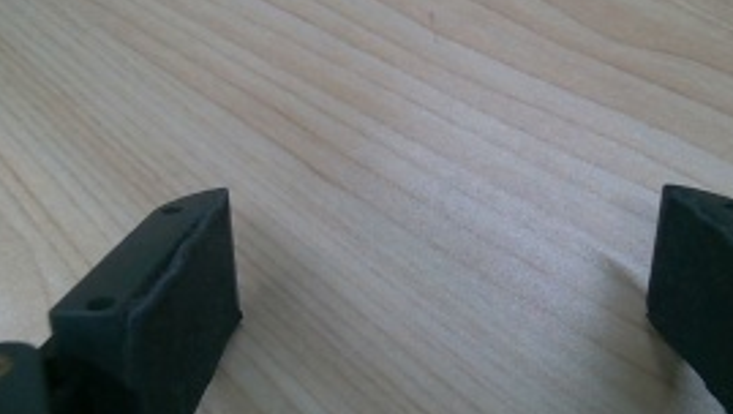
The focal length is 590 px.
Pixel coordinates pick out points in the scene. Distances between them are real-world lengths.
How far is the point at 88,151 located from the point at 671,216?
110 mm

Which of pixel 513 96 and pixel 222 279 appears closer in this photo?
pixel 222 279

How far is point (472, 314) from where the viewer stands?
4.20 inches

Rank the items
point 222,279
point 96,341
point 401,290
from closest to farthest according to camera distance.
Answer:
point 96,341
point 222,279
point 401,290

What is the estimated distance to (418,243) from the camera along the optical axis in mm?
113

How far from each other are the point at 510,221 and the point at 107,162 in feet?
0.27

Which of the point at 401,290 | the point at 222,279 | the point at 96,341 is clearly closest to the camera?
the point at 96,341

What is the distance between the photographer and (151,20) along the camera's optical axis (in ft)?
0.46

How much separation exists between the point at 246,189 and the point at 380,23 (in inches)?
2.04

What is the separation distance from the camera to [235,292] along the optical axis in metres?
0.10

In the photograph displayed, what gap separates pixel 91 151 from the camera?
12.4 cm

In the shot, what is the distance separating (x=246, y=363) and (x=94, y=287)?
46 millimetres

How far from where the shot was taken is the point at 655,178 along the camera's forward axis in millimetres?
118

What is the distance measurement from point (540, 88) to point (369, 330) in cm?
6.5

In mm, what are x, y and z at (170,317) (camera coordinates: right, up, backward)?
(-21, -12, -67)

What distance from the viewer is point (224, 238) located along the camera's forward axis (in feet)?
0.28

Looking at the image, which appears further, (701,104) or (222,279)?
(701,104)

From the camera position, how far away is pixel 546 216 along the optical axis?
115 mm

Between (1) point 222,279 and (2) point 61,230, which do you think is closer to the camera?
(1) point 222,279

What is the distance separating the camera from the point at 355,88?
0.426ft

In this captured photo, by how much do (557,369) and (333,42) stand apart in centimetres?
8.4

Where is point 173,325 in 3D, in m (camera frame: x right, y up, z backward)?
(-0.021, -0.013, -0.068)

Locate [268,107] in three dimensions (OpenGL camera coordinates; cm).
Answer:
(-2.1, 2.1, -12.8)
